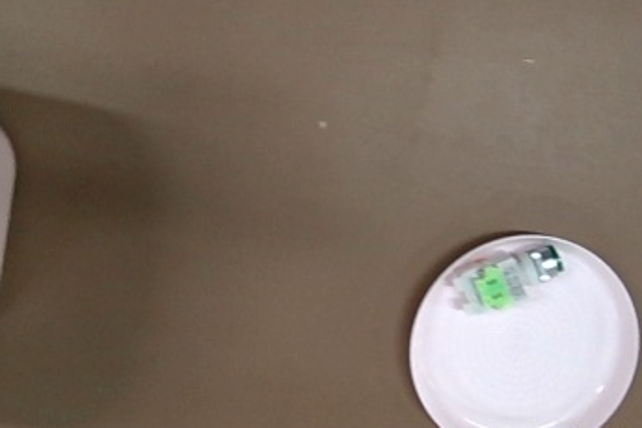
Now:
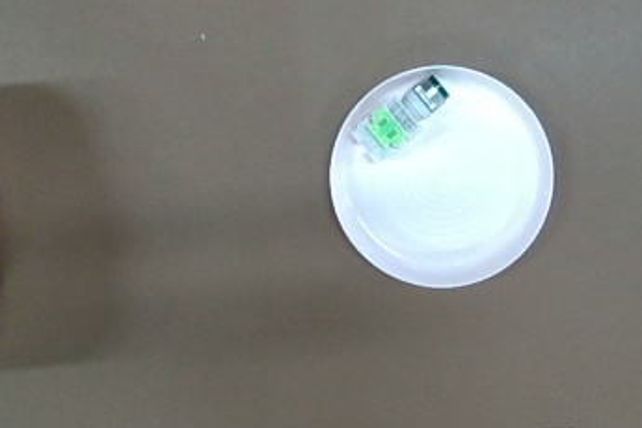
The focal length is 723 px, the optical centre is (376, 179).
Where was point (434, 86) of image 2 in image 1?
[553, 258]
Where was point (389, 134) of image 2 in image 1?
[495, 296]
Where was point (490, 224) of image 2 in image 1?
[552, 401]
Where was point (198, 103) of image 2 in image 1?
[294, 192]
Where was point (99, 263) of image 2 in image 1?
[123, 330]
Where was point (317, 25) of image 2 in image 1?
[449, 153]
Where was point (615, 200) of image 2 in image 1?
out of view
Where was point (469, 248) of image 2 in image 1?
[525, 419]
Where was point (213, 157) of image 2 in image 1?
[291, 254]
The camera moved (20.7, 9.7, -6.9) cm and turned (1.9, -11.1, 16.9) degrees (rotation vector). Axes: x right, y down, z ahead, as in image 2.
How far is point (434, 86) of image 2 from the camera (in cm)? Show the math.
In image 1: (553, 258)
Lens distortion: small
Without the rotation = (553, 258) rotated by (-1.9, 11.1, -16.9) degrees = (730, 208)
Disparity in x = 730 − 434 = 296 px
Pixels from centre = 730 − 376 = 354 px
Depth = (focal length × move right − pixels from centre × move ahead) / disparity = (723 × 20.7 − 354 × (-6.9)) / 296 = (14966.1 − (-2442.6)) / 296 = 17408.7 / 296 = 58.8 cm
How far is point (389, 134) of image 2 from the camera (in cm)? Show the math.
In image 1: (495, 296)
Lens distortion: small
Without the rotation = (495, 296) rotated by (-1.9, 11.1, -16.9) degrees = (680, 264)
Disparity in x = 680 − 389 = 291 px
Pixels from centre = 680 − 376 = 304 px
Depth = (focal length × move right − pixels from centre × move ahead) / disparity = (723 × 20.7 − 304 × (-6.9)) / 291 = (14966.1 − (-2097.6)) / 291 = 17063.7 / 291 = 58.6 cm
